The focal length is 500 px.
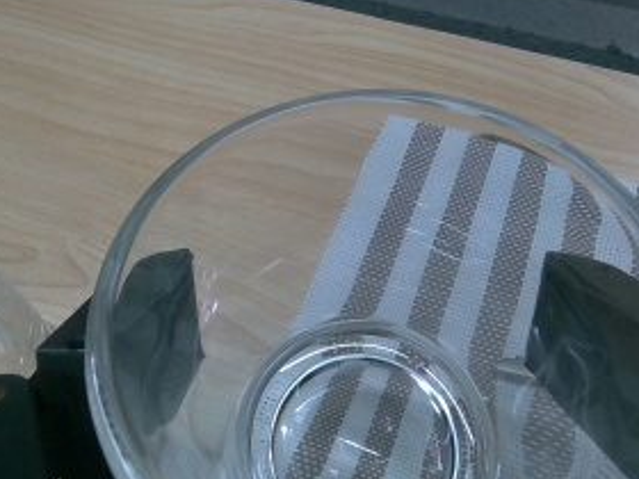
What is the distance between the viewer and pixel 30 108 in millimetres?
230

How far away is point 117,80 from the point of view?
0.238 meters

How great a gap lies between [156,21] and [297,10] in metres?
0.075

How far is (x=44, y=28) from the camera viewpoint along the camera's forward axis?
0.263m

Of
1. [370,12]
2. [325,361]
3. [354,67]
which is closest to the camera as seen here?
[325,361]

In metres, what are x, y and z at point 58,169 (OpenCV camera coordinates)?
(-0.110, -0.029, 0.208)

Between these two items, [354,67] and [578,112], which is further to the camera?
[354,67]

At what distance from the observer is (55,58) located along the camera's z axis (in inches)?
9.82

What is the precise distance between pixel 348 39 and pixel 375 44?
0.014 m

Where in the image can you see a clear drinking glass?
(389, 156)

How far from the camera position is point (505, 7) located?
1.259 meters

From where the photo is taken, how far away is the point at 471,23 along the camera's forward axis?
122.5 centimetres

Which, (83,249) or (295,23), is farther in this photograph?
(295,23)

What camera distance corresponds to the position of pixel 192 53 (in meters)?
0.249

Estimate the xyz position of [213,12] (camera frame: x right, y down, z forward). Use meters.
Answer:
(-0.057, -0.122, 0.268)

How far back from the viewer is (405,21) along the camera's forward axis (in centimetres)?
124.2

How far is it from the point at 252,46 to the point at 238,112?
48 mm

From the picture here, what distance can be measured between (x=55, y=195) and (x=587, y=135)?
0.734 feet
